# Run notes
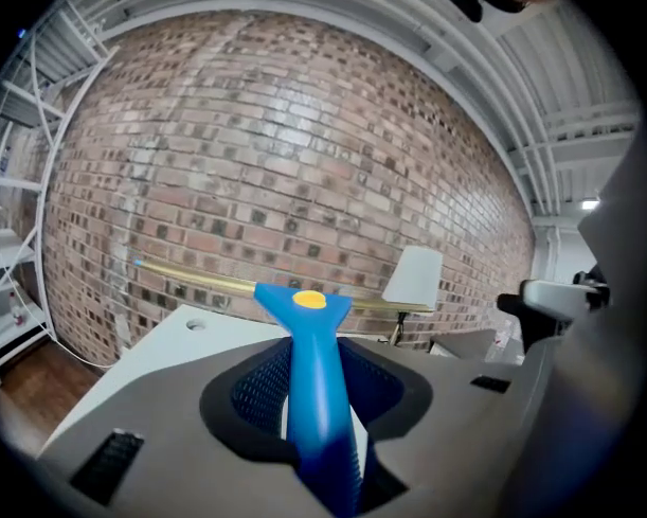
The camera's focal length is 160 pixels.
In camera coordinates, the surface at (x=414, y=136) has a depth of 596mm.
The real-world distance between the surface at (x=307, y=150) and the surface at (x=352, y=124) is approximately 230mm.
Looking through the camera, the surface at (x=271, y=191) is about 470mm away.
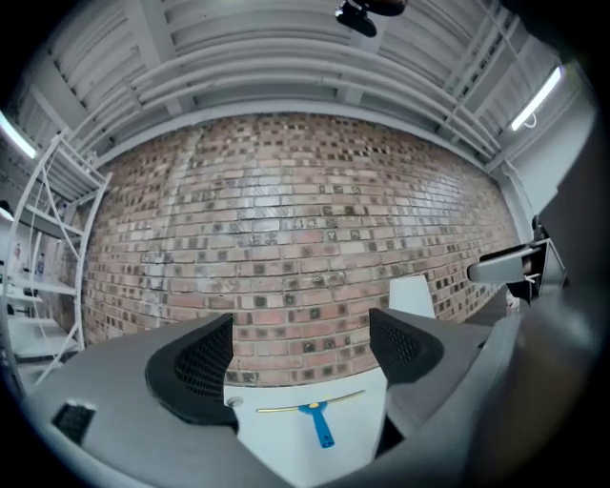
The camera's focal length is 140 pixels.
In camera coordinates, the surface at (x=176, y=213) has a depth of 568mm.
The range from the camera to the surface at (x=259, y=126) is 803mm.
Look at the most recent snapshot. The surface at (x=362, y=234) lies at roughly 628mm from the camera.
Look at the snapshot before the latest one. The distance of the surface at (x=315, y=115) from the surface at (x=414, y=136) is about 489mm.
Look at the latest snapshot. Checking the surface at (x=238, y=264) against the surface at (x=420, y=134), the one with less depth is the surface at (x=238, y=264).
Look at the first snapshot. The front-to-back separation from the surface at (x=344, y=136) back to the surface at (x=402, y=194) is 97mm.
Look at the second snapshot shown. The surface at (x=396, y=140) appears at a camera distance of 947mm.
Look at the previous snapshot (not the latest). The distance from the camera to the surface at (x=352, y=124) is 510mm.
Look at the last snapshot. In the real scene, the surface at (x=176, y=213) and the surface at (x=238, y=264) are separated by 440mm, point to point.
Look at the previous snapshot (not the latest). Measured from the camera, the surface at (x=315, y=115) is 469mm away.
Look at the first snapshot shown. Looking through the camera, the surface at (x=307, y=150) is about 482mm away.
